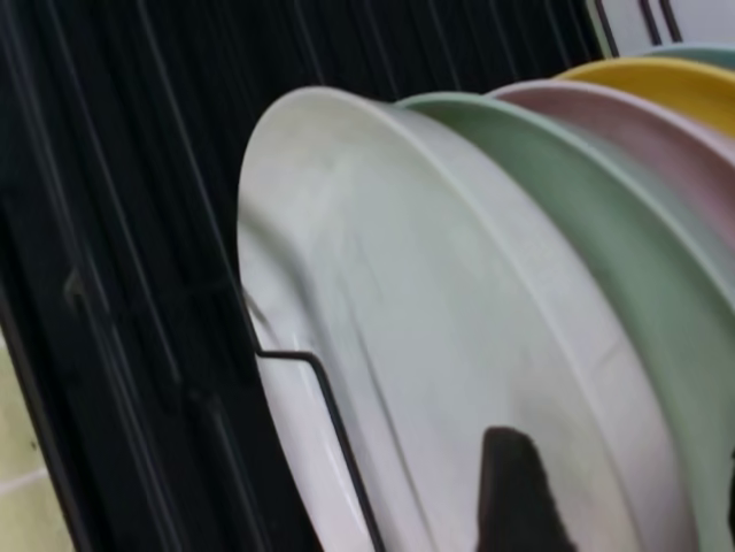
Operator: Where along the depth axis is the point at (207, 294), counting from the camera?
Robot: Close to 0.275 metres.
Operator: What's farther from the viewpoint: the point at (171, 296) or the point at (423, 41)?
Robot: The more distant is the point at (423, 41).
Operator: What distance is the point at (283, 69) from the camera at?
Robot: The point at (283, 69) sits about 0.297 metres away.
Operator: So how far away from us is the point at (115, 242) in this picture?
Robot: Roughly 0.265 metres from the viewpoint.
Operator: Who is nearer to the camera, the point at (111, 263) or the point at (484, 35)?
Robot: That would be the point at (111, 263).
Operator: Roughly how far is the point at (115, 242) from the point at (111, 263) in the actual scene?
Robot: Close to 0.008 metres.
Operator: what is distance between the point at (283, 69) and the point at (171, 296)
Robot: They're about 0.107 metres apart.
